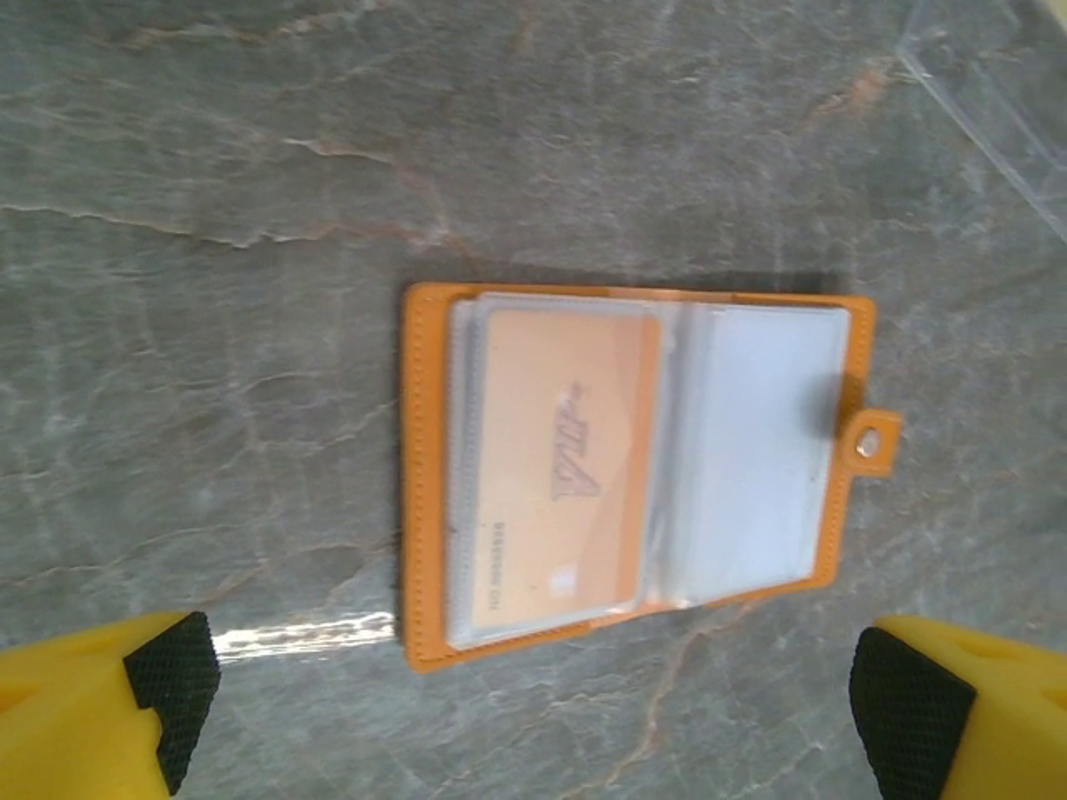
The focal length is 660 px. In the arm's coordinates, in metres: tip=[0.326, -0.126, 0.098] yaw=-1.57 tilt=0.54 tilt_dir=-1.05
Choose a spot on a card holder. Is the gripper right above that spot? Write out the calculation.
Card holder: pixel (624, 454)
Going straight down, the gripper lands at: (382, 480)
Gap right in the image ≈ 0.068 m
Gap up in the image ≈ 0.000 m
Image right, in the arm's axes = (cos(yaw), sin(yaw)) = (cos(-1.57), sin(-1.57)) = (0.001, -1.000)
Image up, in the arm's axes = (-sin(yaw), cos(yaw)) = (1.000, 0.001)
Move = gap right * image right + gap up * image up = 0.068 * (0.001, -1.000) + 0.000 * (1.000, 0.001) = (0.000, -0.068) m
Goal = tip + move = (0.326, -0.126) + (0.000, -0.068) = (0.326, -0.194) m
Length of the move = sqrt(0.000^2 + (-0.068)^2) = 0.068 m
Lined up (within 0.02 m)? 0.068 >= 0.02, so no
